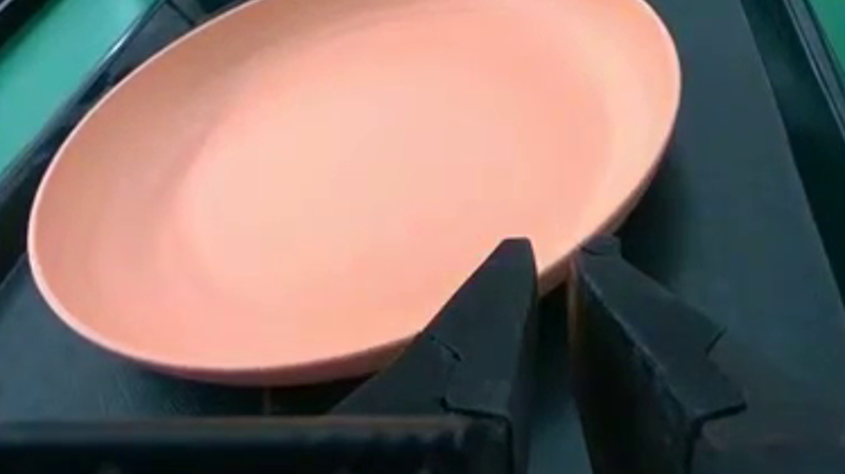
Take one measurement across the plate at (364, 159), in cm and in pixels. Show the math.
Actual size: about 25.3 cm
Opposite edges: (50, 304), (661, 21)
Size in the image = sqrt((661 - 50)^2 + (304 - 21)^2) = 673 px
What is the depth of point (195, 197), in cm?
32.7
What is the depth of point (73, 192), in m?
0.299
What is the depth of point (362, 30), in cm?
39.3
